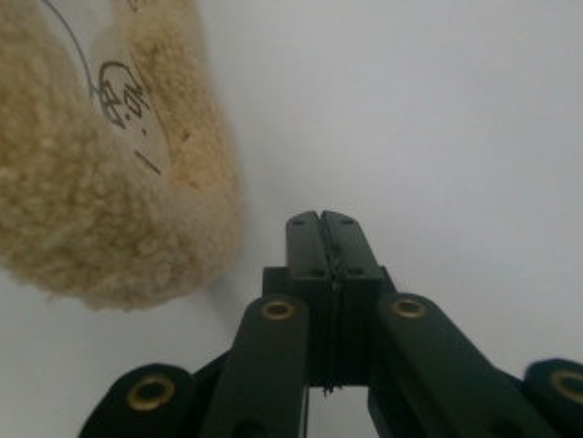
Query: Between pixel x=381, y=26 and pixel x=13, y=371, which is further from where the shot was taken?
Result: pixel x=381, y=26
Query: What is the depth value of pixel x=327, y=77?
Result: 7.8 in, roughly.
Query: what is distance of pixel x=199, y=349 to the camera
Result: Estimated at 5.6 in.
Query: How far apart are pixel x=286, y=176 and pixel x=199, y=349 in real space, point to point?
Result: I get 3.1 in.
Query: How far is pixel x=339, y=110 from where the picture was taken?
Result: Pixel x=339, y=110 sits about 7.4 in away.
Query: How much distance lies between pixel x=13, y=371 and pixel x=327, y=77, point to point?
Result: Roughly 7.1 in in a straight line.
Query: So how far is pixel x=381, y=26 from pixel x=339, y=110?
Result: It comes to 2.5 in.
Query: is pixel x=525, y=198 further away than 3.9 in from cam
Result: Yep
